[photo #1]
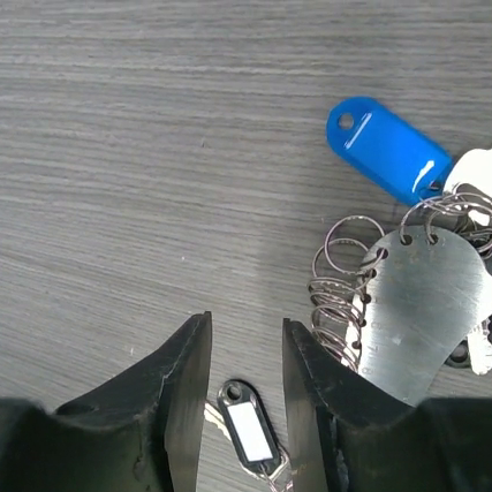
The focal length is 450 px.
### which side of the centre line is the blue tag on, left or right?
Right.

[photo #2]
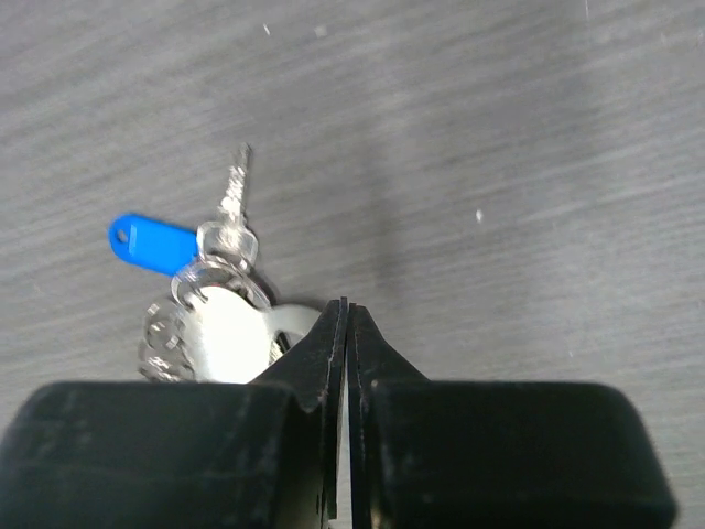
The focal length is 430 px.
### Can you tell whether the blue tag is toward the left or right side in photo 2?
Left.

